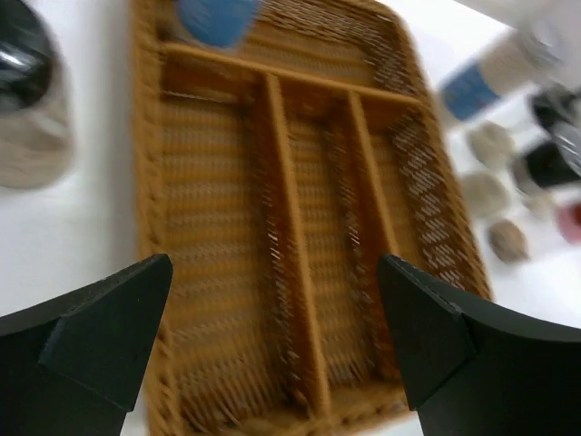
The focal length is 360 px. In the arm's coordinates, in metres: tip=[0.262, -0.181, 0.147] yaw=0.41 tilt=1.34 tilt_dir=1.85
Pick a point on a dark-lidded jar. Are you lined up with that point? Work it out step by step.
Dark-lidded jar: at (27, 109)
Going straight down, the gripper lands at: (194, 310)
Error right in the image: about -0.111 m
Error up in the image: about 0.074 m
Image right, in the arm's axes = (cos(yaw), sin(yaw)) = (cos(0.41), sin(0.41)) = (0.917, 0.399)
Image up, in the arm's axes = (-sin(yaw), cos(yaw)) = (-0.399, 0.917)
Move = error right * image right + error up * image up = -0.111 * (0.917, 0.399) + 0.074 * (-0.399, 0.917) = (-0.131, 0.024) m
Goal = tip + move = (0.262, -0.181) + (-0.131, 0.024) = (0.131, -0.157) m
Length of the move = sqrt((-0.131)^2 + 0.024^2) = 0.133 m
Lined up (within 0.02 m)? 0.133 >= 0.02, so no
